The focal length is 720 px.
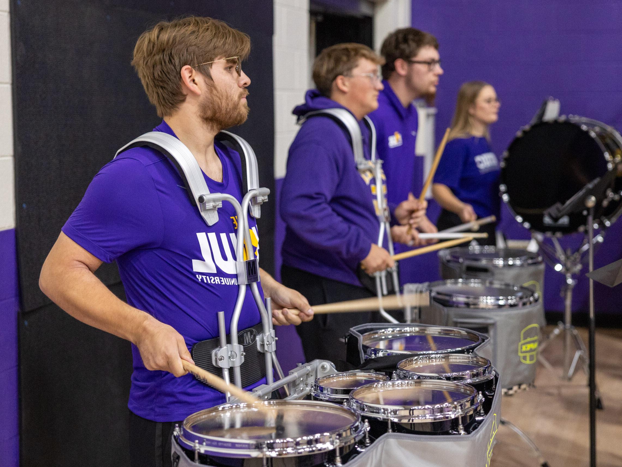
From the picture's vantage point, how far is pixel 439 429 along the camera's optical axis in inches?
49.5

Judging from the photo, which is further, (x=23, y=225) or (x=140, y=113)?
(x=140, y=113)

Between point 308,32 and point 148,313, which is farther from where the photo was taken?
point 308,32

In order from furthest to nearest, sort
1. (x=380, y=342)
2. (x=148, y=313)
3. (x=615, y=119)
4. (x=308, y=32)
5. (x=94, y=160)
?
(x=615, y=119), (x=308, y=32), (x=94, y=160), (x=380, y=342), (x=148, y=313)

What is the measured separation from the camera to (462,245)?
4.22 m

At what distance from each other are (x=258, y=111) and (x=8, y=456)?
5.84 ft

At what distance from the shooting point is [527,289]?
2.65m

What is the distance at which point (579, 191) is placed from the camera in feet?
12.9

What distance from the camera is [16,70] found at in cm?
193

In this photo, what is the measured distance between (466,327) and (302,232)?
2.01 feet

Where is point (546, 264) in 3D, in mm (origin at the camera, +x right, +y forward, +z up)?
(1777, 5435, -231)

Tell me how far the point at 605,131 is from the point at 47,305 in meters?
3.32

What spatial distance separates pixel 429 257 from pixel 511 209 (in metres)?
1.45

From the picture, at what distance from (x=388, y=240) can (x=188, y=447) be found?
1644 mm

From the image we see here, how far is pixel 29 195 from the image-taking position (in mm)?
2007

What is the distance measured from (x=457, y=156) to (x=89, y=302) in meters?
3.13

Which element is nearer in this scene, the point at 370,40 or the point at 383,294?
the point at 383,294

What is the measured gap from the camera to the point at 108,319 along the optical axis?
1333mm

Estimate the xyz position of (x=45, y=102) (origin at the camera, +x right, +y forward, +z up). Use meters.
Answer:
(-0.75, 2.04, 0.37)

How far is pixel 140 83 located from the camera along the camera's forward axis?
247 cm

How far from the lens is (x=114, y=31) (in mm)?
2317

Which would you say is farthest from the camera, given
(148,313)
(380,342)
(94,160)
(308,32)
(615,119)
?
(615,119)

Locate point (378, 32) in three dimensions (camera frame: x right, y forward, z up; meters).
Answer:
(0.49, 5.27, 1.46)
